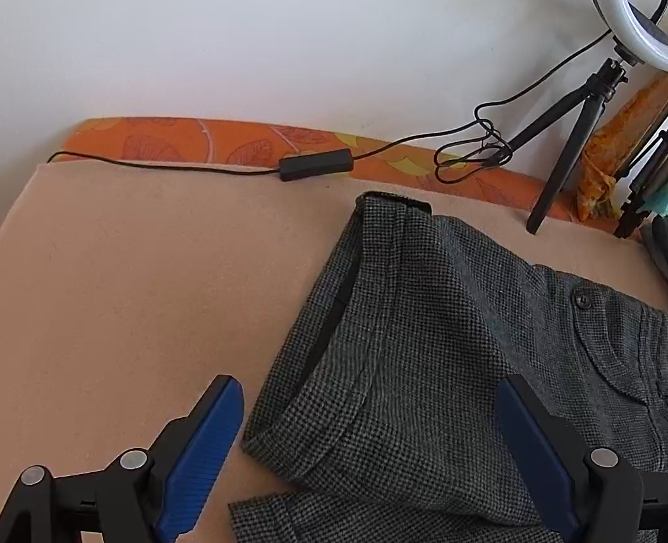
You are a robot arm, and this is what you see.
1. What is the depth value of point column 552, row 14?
About 27.4 centimeters
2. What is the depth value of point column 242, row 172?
About 32.7 centimeters
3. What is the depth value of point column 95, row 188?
About 28.9 centimeters
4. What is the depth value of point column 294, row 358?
About 23.2 centimeters
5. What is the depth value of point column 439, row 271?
About 25.1 centimeters
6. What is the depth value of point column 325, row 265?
About 28.0 centimeters
